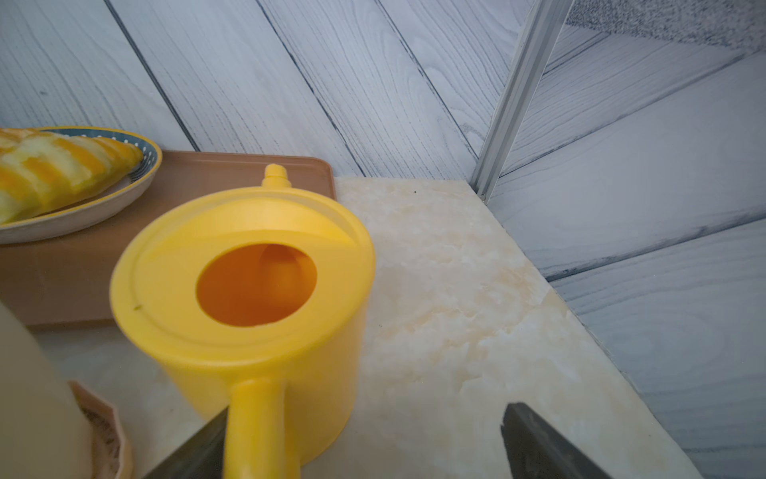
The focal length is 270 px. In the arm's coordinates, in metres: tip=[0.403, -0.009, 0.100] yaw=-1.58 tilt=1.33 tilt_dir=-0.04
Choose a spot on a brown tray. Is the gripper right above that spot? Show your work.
Brown tray: at (68, 305)
Going straight down, the gripper lands at: (360, 476)
Error right in the image ≈ -0.223 m
Error up in the image ≈ 0.089 m
Image right, in the arm's axes = (cos(yaw), sin(yaw)) = (cos(-1.58), sin(-1.58)) = (-0.009, -1.000)
Image up, in the arm's axes = (-sin(yaw), cos(yaw)) = (1.000, -0.009)
Move = error right * image right + error up * image up = -0.223 * (-0.009, -1.000) + 0.089 * (1.000, -0.009) = (0.091, 0.222) m
New position = tip + move = (0.403, -0.009) + (0.091, 0.222) = (0.494, 0.213) m
Length of the move = sqrt(0.091^2 + 0.222^2) = 0.240 m
Lined up (within 0.02 m)? 0.240 >= 0.02, so no
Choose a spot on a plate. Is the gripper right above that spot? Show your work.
Plate: at (68, 220)
Going straight down, the gripper lands at: (360, 476)
Error right in the image ≈ -0.253 m
Error up in the image ≈ 0.147 m
Image right, in the arm's axes = (cos(yaw), sin(yaw)) = (cos(-1.58), sin(-1.58)) = (-0.009, -1.000)
Image up, in the arm's axes = (-sin(yaw), cos(yaw)) = (1.000, -0.009)
Move = error right * image right + error up * image up = -0.253 * (-0.009, -1.000) + 0.147 * (1.000, -0.009) = (0.149, 0.252) m
New position = tip + move = (0.403, -0.009) + (0.149, 0.252) = (0.552, 0.243) m
Length of the move = sqrt(0.149^2 + 0.252^2) = 0.293 m
Lined up (within 0.02 m)? 0.293 >= 0.02, so no
